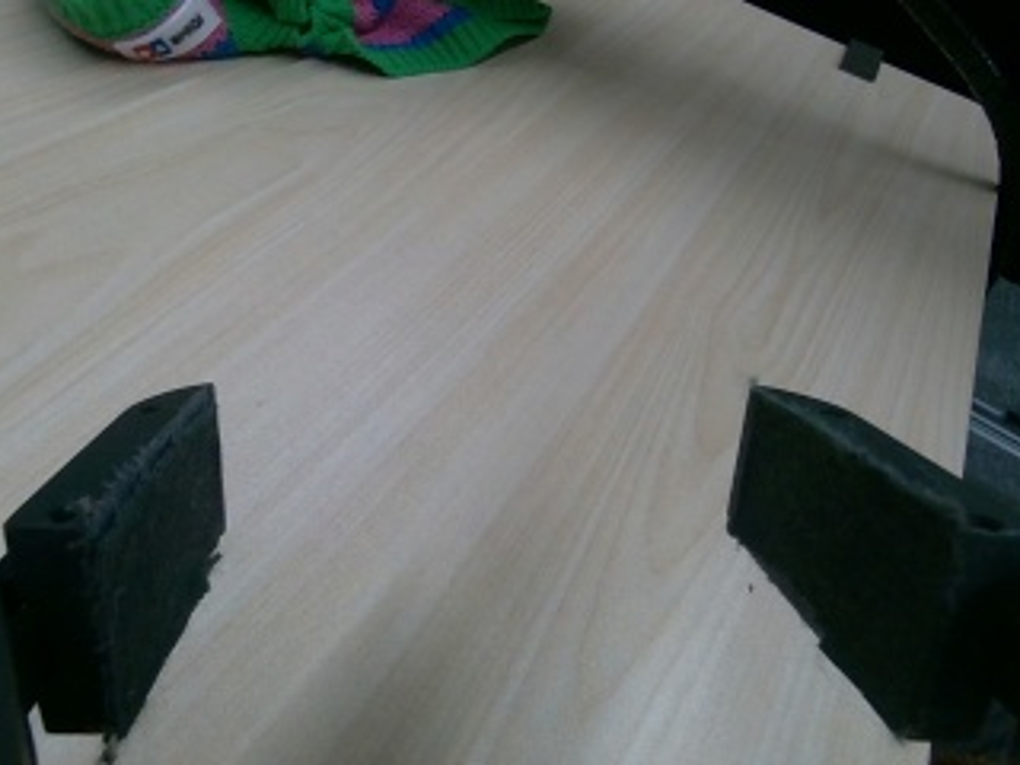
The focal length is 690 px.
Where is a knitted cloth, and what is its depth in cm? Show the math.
Pixel: (400, 36)
Edge pixels: (84, 38), (517, 38)
Apparent span = 517 - 84 = 433 px
Physical span ≈ 18.5 cm
Depth = focal length × physical span / apparent span = 690 × 18.5 / 433 = 29.5 cm
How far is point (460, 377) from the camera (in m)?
0.195
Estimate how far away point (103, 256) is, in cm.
19.8
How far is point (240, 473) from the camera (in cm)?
16.4
